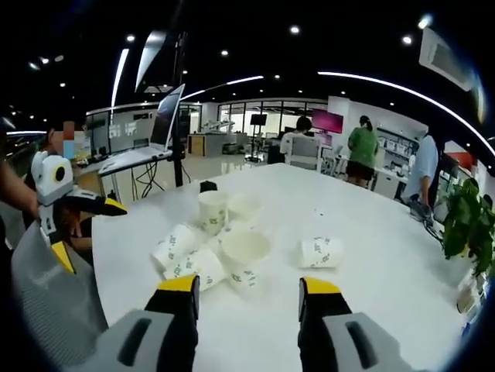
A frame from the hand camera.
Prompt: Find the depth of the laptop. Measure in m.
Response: about 0.51 metres

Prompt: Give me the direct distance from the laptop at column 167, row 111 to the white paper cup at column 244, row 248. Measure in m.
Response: about 0.58 metres

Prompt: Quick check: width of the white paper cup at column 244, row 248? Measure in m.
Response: about 0.05 metres

